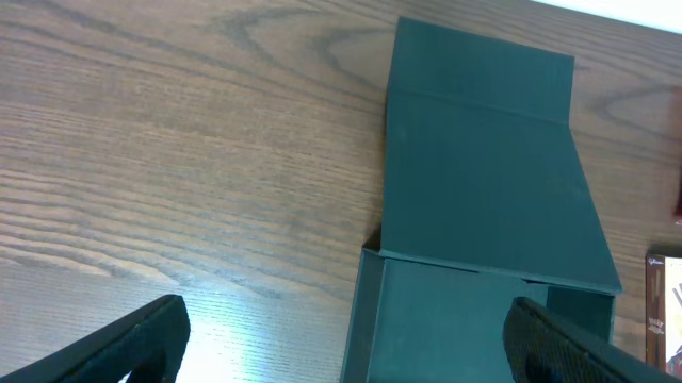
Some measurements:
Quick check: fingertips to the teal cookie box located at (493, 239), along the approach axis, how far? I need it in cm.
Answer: About 15.9 cm along the axis.
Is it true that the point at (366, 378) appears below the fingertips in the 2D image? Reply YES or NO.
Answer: YES.
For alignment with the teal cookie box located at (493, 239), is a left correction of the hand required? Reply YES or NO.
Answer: NO
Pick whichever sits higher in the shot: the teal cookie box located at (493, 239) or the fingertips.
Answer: The teal cookie box located at (493, 239) is higher in the shot.
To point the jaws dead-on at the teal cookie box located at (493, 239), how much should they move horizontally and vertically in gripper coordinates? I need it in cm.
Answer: The gripper should go 12.0 cm right and 8.3 cm down.
